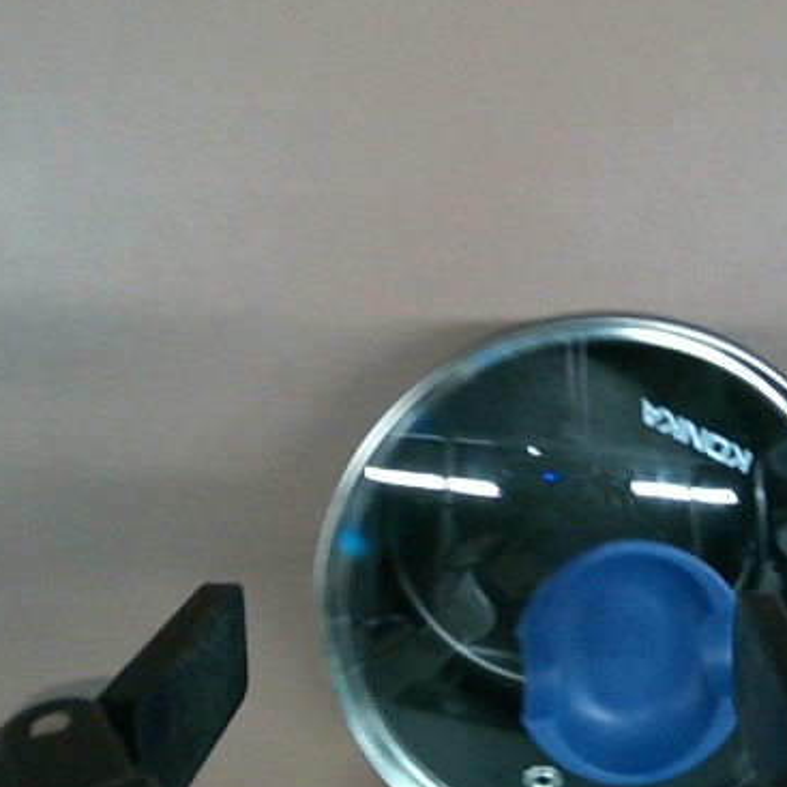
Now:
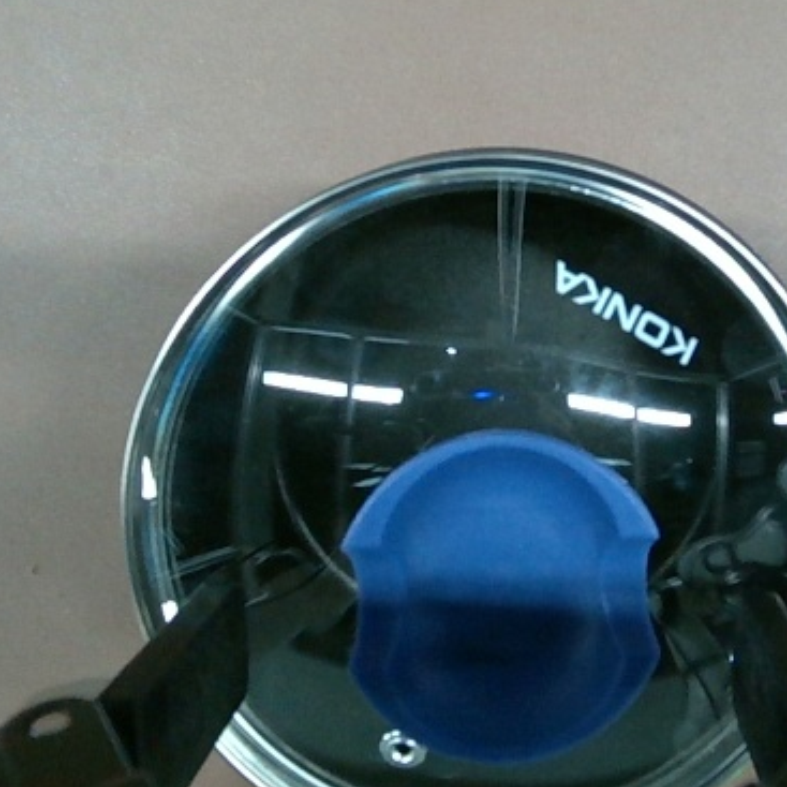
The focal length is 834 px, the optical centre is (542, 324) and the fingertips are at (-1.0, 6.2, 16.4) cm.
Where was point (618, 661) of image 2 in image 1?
[716, 700]
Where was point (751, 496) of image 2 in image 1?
out of view
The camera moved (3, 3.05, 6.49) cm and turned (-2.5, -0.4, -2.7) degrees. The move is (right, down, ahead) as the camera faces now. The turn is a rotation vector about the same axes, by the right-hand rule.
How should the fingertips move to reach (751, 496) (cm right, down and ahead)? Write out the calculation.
Same point in image 1: out of view, so can't triangulate
Depth by eye ≈ 19.5 cm
Right of the camera = (x − centre x) × depth ÷ focal length = (751 − 542) × 19.5 ÷ 834 = 4.9 cm
Down from the camera = (y − centre y) × depth ÷ focal length = (496 − 324) × 19.5 ÷ 834 = 4.0 cm
From the fingertips = (right, down, depth) − fingertips = (4.9, 4.0, 19.5) − (-1.0, 6.2, 16.4) = (5.9, -2.2, 3.1) cm
Would closing now pinch that exact spot? no
